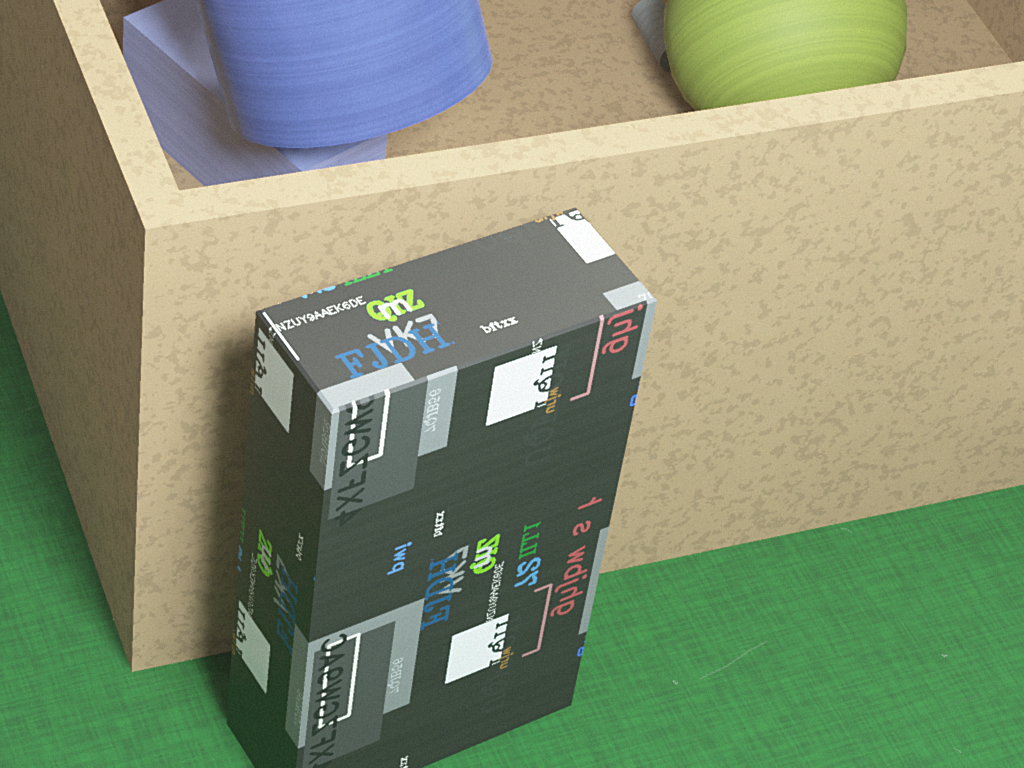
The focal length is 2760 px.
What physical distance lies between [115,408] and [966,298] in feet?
0.81

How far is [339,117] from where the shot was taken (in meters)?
0.84

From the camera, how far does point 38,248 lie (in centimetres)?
80.9

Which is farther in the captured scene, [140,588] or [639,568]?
[639,568]

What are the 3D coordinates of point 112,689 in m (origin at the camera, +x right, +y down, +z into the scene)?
(-0.113, 0.086, 0.780)

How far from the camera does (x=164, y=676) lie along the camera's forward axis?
78.5cm

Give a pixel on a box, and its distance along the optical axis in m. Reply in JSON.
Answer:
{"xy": [431, 497], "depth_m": 0.685}

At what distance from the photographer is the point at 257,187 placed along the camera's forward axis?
68.1 cm

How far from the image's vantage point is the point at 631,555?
2.726 ft

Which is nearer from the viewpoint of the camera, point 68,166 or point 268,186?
point 268,186

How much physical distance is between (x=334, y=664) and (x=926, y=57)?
41.9 centimetres

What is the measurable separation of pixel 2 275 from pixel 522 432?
257 mm

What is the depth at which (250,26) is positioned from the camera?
0.83 meters

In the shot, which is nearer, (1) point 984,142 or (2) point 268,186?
(2) point 268,186

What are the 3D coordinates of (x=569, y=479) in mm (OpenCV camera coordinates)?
(15, 25, 713)

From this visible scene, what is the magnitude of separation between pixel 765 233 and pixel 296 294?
13.3 cm

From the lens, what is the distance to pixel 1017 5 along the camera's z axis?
3.347ft

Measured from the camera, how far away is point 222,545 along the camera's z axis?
0.76 meters
